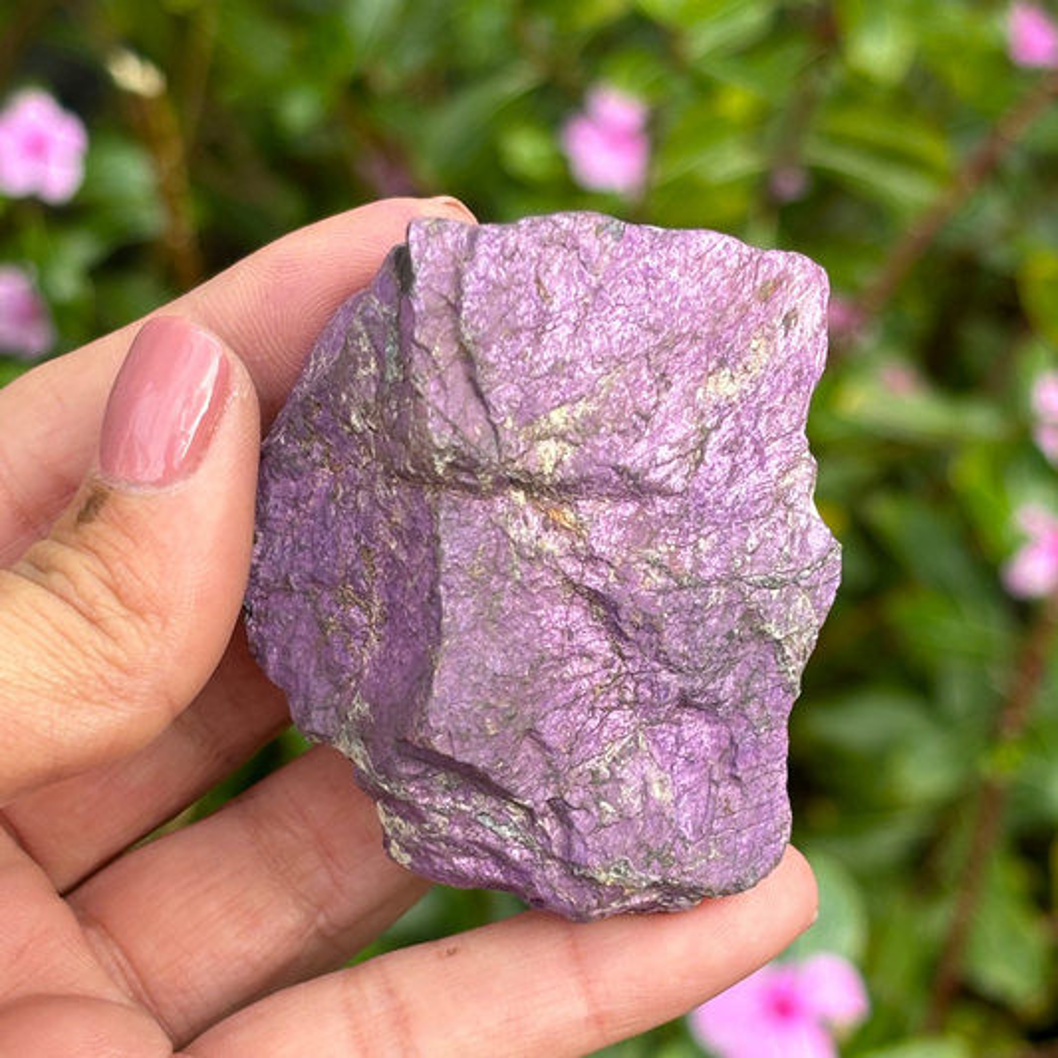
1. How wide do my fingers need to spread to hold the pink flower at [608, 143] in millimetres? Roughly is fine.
32 millimeters
